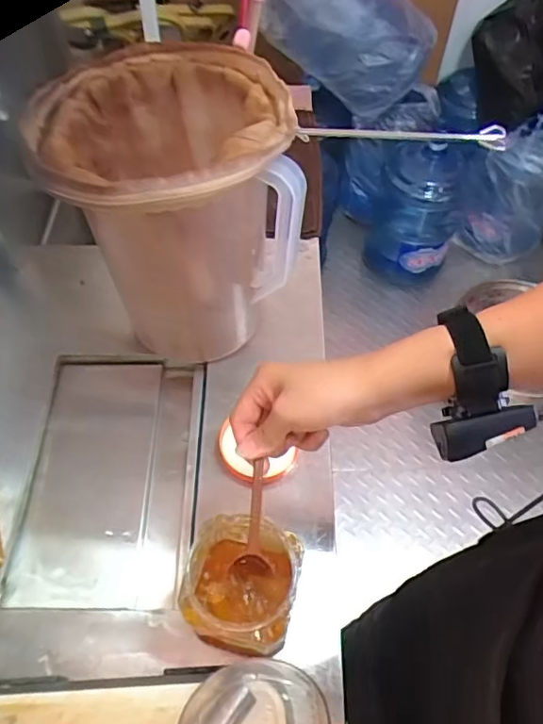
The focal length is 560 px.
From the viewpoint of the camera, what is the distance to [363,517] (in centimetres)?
136.1

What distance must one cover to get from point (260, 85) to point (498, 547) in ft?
1.466

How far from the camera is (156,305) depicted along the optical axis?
22.15 inches

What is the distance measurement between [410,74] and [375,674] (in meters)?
1.407

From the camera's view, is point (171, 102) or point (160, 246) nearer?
point (160, 246)

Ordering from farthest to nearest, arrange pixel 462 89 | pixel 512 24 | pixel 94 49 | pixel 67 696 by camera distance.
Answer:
pixel 462 89 → pixel 512 24 → pixel 94 49 → pixel 67 696

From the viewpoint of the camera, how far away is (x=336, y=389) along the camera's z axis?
0.386 metres

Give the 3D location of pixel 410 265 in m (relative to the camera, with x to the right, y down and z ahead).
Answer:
(0.409, -0.284, 1.642)

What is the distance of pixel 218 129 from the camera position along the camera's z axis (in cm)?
55.8

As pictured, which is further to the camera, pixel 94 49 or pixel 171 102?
pixel 94 49

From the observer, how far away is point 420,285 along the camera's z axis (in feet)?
5.733

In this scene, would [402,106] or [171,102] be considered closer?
[171,102]

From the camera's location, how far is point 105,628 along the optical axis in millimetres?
506

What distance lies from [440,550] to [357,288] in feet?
2.638

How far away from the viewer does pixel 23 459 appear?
0.604 meters

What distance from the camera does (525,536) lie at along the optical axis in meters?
0.414

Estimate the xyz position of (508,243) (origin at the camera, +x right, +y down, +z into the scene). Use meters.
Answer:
(0.741, -0.370, 1.745)

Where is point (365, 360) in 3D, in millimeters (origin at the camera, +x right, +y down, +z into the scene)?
(65, -1, 388)

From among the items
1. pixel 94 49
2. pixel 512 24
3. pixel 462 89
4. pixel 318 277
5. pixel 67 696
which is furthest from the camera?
pixel 462 89

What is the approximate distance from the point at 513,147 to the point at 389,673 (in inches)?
54.10

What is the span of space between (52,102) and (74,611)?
46.2cm

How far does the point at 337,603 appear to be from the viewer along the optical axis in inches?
49.86

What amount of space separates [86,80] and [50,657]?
529mm
